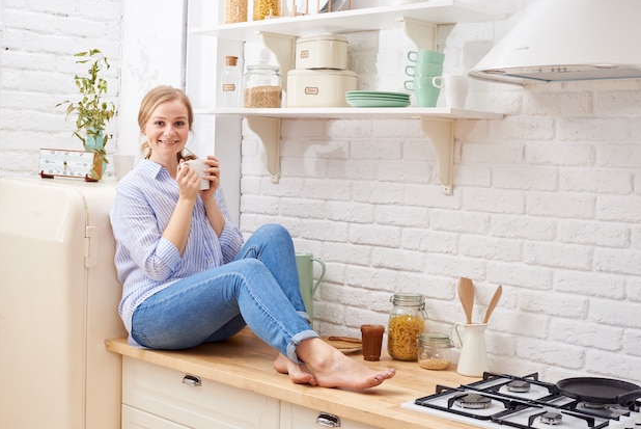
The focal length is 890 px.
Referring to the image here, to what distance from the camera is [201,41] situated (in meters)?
3.75

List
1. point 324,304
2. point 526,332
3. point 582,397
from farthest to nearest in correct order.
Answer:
point 324,304
point 526,332
point 582,397

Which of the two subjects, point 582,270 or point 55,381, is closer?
point 582,270

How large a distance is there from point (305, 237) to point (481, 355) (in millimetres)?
972

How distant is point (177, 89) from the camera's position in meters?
3.26

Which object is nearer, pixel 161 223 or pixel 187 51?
pixel 161 223

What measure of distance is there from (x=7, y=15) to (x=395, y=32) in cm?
161

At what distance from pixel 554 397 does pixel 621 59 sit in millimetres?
931

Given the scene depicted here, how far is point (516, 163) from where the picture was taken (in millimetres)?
2849

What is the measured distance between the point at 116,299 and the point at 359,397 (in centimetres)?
117

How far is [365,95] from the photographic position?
9.55ft

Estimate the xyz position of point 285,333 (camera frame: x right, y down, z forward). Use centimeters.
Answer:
(-11, 36, 271)

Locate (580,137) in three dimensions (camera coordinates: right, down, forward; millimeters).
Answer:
(788, -233, 2698)

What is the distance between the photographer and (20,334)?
11.1 feet

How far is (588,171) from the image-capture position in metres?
2.68

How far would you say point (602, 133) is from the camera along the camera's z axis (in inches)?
104

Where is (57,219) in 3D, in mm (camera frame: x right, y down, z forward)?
(-942, 19, 3189)

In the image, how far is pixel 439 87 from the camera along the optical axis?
2851 millimetres

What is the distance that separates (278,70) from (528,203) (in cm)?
112

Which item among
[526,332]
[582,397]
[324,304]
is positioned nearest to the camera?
[582,397]

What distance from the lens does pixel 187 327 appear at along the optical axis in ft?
9.83

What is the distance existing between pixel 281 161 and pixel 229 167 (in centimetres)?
24

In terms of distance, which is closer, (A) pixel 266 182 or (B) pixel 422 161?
(B) pixel 422 161
